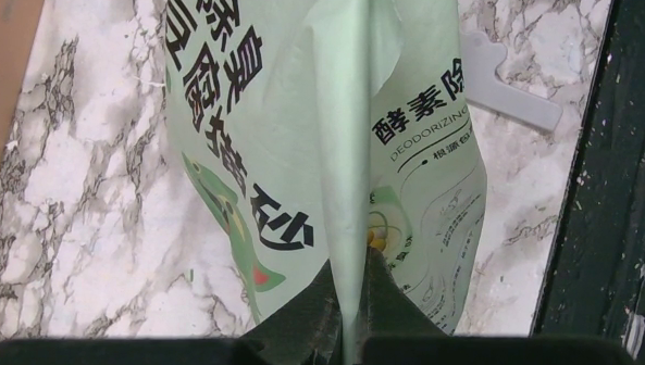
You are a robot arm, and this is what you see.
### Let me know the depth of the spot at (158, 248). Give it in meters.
That's 0.354 m.

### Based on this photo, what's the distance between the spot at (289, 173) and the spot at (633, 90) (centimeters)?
approx 30.4 cm

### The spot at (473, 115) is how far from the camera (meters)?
Close to 0.332 m.

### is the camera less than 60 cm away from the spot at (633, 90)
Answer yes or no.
yes

